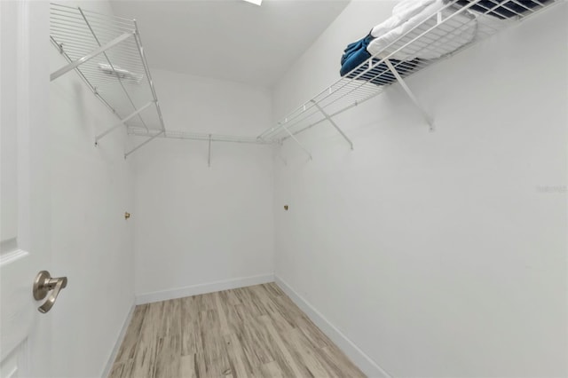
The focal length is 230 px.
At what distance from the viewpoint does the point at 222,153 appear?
2773mm

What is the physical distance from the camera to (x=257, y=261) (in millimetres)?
2941

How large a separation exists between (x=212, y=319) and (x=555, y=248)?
7.68ft

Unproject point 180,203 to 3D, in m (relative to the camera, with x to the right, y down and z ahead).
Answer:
(-1.18, 0.17, 2.60)

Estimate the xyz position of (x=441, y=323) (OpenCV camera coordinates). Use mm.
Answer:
(771, 658, 1112)

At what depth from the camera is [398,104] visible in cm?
132

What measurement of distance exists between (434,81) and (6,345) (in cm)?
167

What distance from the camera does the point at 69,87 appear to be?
3.42 ft

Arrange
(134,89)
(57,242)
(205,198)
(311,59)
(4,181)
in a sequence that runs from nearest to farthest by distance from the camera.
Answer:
(4,181)
(57,242)
(134,89)
(311,59)
(205,198)

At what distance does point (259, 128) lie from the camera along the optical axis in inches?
117

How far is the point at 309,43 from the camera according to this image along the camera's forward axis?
214 centimetres

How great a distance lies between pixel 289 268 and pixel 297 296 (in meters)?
0.32

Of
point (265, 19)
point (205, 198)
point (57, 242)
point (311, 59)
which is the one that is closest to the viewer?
point (57, 242)

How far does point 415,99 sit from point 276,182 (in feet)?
6.56

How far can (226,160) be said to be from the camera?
2.80 m

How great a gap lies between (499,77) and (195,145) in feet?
8.46

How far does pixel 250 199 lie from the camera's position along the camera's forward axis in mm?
2926

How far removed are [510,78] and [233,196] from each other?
8.29ft

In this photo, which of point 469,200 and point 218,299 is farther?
point 218,299

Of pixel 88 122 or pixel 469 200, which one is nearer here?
pixel 469 200

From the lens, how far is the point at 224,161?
9.15ft

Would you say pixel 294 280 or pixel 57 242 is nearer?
pixel 57 242

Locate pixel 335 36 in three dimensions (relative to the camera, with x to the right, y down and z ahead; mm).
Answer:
(414, -1235, 1844)
